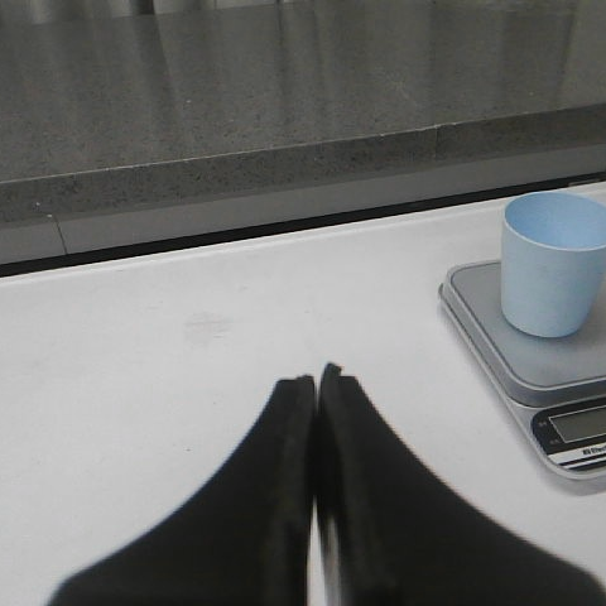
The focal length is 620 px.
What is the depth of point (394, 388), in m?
0.46
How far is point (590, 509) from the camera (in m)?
0.37
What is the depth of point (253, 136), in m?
0.61
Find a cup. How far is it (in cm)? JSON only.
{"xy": [559, 236], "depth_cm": 45.2}
